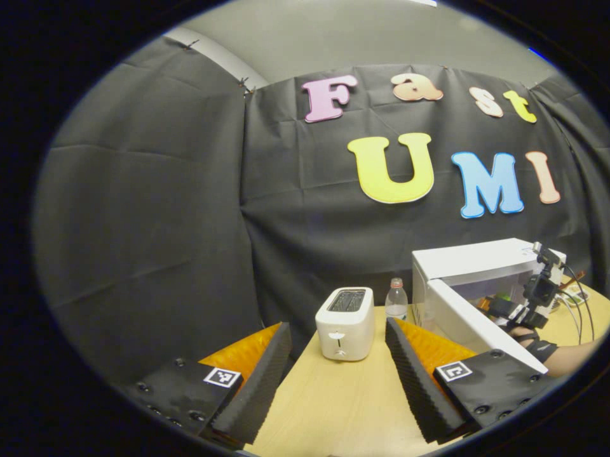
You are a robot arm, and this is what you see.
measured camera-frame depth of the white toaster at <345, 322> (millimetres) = 419
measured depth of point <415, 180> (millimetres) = 680
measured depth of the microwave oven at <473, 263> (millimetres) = 368
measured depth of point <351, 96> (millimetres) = 781
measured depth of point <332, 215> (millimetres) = 768
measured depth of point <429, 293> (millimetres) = 352
